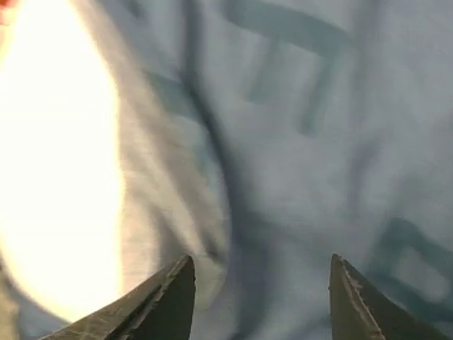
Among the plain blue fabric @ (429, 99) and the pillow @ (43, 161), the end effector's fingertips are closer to the plain blue fabric.
